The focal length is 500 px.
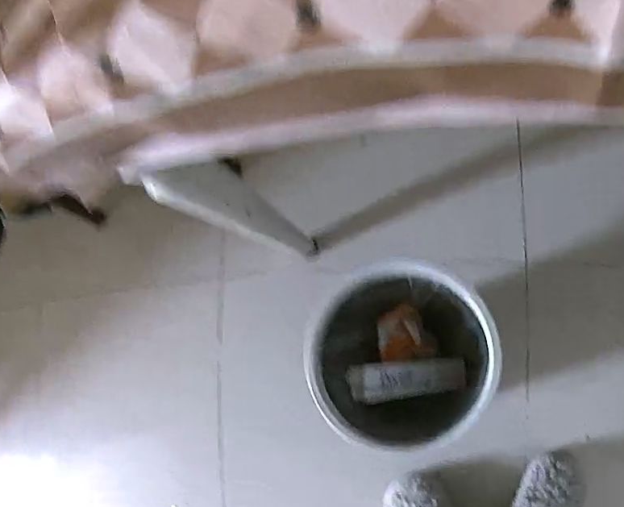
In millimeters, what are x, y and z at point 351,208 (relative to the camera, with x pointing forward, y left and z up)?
(956, -73, 87)

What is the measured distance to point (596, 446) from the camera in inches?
27.80

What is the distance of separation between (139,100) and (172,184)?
0.249 m

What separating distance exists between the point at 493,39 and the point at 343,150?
77.7 centimetres

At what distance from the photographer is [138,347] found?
1059 millimetres

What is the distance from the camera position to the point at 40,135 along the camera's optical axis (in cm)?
30.6

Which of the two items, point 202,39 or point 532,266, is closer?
point 202,39

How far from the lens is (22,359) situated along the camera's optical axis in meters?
1.202

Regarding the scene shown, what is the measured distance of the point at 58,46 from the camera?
24.7 centimetres

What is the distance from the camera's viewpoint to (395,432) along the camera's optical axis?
63.0 centimetres

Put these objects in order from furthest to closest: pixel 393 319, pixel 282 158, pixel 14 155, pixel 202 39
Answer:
pixel 282 158 > pixel 393 319 > pixel 14 155 > pixel 202 39

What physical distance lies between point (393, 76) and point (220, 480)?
0.894 meters

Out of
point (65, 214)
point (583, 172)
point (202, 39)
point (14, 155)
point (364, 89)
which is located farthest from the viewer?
point (65, 214)

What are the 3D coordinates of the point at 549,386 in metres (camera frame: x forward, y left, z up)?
(0.760, -0.406, -0.217)

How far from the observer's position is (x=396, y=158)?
3.113 feet

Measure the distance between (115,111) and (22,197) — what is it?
0.151 m

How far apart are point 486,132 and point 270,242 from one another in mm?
460

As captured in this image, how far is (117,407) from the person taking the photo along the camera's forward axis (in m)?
1.050

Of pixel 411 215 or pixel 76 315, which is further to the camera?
pixel 76 315

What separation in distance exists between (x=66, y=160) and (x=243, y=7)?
0.189m

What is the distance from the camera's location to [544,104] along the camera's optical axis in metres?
0.259

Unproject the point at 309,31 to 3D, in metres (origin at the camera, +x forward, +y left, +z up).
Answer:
(0.233, 0.005, 0.112)

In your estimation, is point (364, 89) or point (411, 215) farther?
point (411, 215)
